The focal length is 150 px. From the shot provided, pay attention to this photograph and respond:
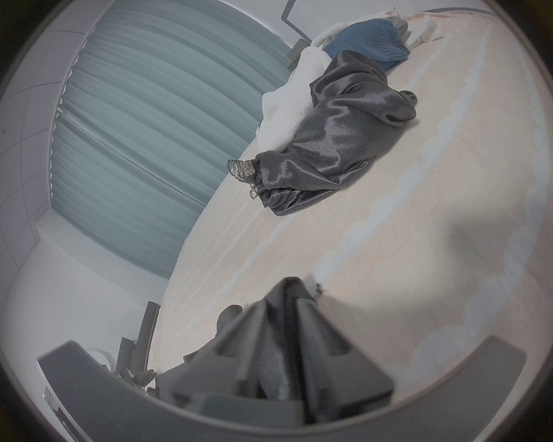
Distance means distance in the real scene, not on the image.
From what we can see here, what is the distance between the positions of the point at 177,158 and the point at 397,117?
154.0 cm

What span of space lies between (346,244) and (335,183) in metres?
0.051

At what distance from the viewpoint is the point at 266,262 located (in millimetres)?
159

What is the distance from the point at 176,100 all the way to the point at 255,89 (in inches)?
25.74

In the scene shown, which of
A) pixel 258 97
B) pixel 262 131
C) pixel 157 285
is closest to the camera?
pixel 262 131

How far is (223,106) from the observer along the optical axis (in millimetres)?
1018

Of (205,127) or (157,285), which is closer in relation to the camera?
(205,127)

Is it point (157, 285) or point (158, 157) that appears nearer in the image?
point (158, 157)

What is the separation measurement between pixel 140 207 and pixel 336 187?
194.0 centimetres

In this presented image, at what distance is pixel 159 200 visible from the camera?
132.6cm

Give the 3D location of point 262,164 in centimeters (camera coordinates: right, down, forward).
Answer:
(-1.6, -6.4, 16.7)

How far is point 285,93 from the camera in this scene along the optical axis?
148mm

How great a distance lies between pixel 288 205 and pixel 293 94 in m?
0.130

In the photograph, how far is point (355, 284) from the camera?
0.079 m

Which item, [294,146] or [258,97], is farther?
[258,97]

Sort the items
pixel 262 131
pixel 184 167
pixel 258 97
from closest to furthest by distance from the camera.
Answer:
pixel 262 131 < pixel 258 97 < pixel 184 167

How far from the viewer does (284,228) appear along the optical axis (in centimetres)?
16.4

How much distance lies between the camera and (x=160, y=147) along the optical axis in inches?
41.92

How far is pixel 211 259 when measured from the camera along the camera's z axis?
327 millimetres

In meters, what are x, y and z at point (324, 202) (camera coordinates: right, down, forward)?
(0.044, -0.017, 0.135)

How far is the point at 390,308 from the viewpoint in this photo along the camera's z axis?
0.058 metres

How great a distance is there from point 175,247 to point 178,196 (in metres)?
0.731

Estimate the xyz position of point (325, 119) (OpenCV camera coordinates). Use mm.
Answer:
(42, -87, 112)
